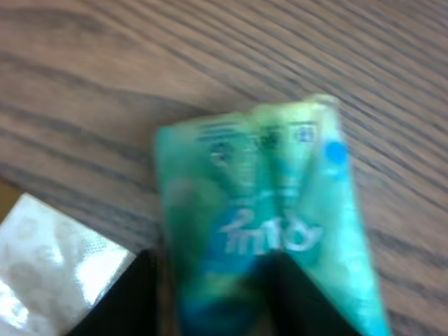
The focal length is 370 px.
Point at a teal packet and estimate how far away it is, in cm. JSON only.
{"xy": [257, 192], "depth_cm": 8.3}
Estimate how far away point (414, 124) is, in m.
0.121
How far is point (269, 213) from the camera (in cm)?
8.3
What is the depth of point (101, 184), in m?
0.113
